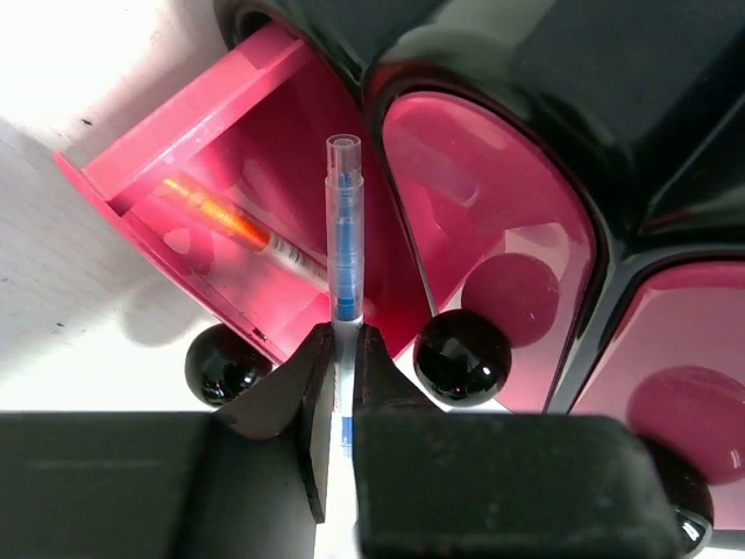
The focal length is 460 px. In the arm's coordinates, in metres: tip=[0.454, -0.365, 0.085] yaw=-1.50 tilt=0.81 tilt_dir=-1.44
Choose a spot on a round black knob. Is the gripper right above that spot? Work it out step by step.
Round black knob: pixel (461, 352)
Going straight down, the gripper lands at: (251, 258)
Gap right in the image ~ 0.016 m
Gap up in the image ~ 0.008 m (as if seen from straight overhead; perspective puts the point's pixel below the landing spot)
Image right, in the arm's axes = (cos(yaw), sin(yaw)) = (cos(-1.50), sin(-1.50)) = (0.071, -0.997)
Image up, in the arm's axes = (-sin(yaw), cos(yaw)) = (0.997, 0.071)
Move = gap right * image right + gap up * image up = 0.016 * (0.071, -0.997) + 0.008 * (0.997, 0.071) = (0.009, -0.015) m
Goal = tip + move = (0.454, -0.365) + (0.009, -0.015) = (0.463, -0.380) m
Length of the move = sqrt(0.009**2 + (-0.015)**2) = 0.017 m
Lined up (within 0.02 m)? 0.017 < 0.02, so yes
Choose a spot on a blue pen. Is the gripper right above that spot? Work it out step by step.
Blue pen: pixel (345, 192)
Going straight down, the gripper lands at: (251, 258)
Gap right in the image ~ 0.003 m
Gap up in the image ~ 0.055 m
Image right, in the arm's axes = (cos(yaw), sin(yaw)) = (cos(-1.50), sin(-1.50)) = (0.071, -0.997)
Image up, in the arm's axes = (-sin(yaw), cos(yaw)) = (0.997, 0.071)
Move = gap right * image right + gap up * image up = 0.003 * (0.071, -0.997) + 0.055 * (0.997, 0.071) = (0.055, 0.001) m
Goal = tip + move = (0.454, -0.365) + (0.055, 0.001) = (0.509, -0.364) m
Length of the move = sqrt(0.055**2 + 0.001**2) = 0.055 m
Lined up (within 0.02 m)? 0.055 >= 0.02, so no
